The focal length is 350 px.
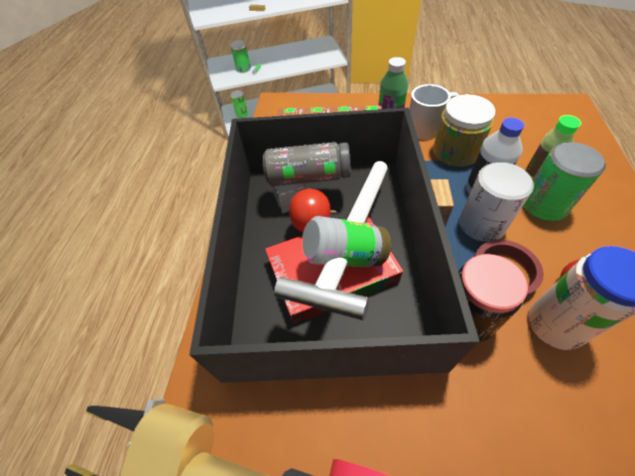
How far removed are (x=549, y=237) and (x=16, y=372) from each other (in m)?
1.538

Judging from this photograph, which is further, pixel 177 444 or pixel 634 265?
pixel 634 265

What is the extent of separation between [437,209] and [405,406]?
25.2cm

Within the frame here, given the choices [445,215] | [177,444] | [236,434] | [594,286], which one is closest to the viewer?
[177,444]

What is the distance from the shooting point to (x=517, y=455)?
1.311ft

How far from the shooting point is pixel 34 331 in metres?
1.220

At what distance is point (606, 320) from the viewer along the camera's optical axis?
38.0 centimetres

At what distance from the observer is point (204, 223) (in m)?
1.461

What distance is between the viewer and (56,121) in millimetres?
1942

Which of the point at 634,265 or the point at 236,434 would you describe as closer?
the point at 634,265

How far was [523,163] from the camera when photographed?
666 millimetres

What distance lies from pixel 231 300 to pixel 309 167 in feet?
0.765

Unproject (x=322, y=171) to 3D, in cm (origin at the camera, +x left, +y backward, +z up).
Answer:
(-0.9, -54.8, 10.5)

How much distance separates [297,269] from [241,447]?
23.5 centimetres

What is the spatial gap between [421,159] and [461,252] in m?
0.165

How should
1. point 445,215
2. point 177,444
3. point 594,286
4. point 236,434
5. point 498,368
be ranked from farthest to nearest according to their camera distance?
point 445,215 → point 498,368 → point 236,434 → point 594,286 → point 177,444

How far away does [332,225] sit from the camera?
1.437 feet

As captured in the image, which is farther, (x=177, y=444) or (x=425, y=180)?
(x=425, y=180)

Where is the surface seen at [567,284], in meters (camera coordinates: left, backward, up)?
(-0.287, -0.403, -0.053)

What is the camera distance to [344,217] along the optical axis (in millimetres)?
609

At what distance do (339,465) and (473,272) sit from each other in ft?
0.892

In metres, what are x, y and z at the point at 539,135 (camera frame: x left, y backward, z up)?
(-0.449, -0.709, 0.208)

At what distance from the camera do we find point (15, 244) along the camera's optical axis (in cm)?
145.1
